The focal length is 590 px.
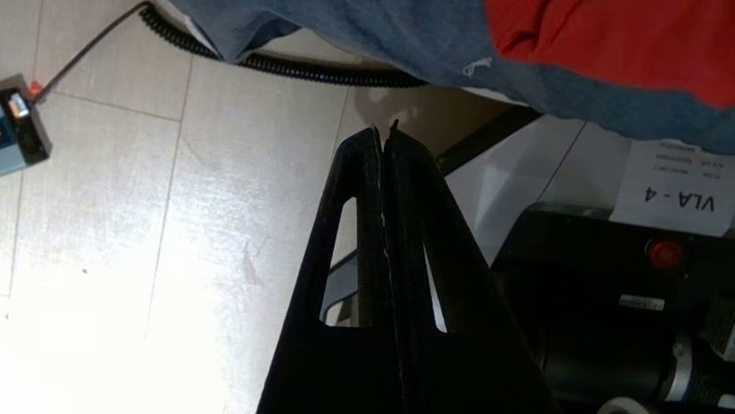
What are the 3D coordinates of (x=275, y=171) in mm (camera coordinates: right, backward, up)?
(-123, -755, 45)

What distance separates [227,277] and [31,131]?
0.32 meters

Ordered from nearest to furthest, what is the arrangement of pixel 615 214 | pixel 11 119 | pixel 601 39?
pixel 601 39
pixel 615 214
pixel 11 119

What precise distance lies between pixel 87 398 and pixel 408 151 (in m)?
0.93

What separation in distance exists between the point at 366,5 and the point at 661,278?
0.42 m

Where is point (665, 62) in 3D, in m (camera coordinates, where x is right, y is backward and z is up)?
(0.094, -0.192, 0.046)

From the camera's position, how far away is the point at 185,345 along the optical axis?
0.85 m

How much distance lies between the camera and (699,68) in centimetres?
18.8

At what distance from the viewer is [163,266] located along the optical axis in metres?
0.80

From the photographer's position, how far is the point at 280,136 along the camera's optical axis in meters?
0.74

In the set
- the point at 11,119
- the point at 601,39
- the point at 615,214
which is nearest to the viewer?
the point at 601,39

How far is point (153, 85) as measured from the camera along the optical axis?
70.7 cm

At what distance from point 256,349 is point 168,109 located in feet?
1.20

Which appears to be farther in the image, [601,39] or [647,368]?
[647,368]

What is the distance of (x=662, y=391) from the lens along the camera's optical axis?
59.5 cm

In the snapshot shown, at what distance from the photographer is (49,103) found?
2.329ft

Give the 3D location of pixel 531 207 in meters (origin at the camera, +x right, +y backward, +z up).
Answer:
(0.138, -0.515, 0.000)

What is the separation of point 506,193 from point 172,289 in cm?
50.8

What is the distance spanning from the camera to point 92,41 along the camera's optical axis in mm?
686

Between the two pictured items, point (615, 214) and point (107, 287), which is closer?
point (615, 214)

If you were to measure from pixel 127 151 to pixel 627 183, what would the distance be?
0.58 m

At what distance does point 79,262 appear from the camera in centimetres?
78.9

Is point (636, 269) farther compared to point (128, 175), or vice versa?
point (128, 175)
